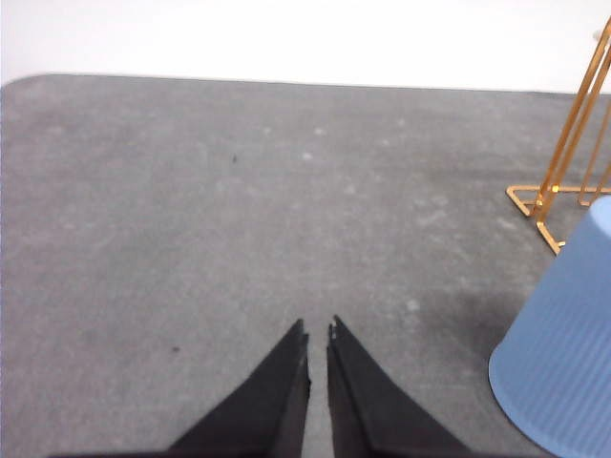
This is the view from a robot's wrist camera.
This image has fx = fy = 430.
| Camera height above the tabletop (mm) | 204 |
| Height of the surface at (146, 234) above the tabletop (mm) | 0 |
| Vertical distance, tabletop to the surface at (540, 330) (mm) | 53 |
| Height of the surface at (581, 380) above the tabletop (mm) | 46 |
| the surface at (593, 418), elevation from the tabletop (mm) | 31 |
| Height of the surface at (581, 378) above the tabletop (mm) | 47 |
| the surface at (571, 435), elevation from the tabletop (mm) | 15 |
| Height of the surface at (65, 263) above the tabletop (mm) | 0 |
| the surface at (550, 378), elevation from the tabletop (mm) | 37 |
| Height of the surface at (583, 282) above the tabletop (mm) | 87 |
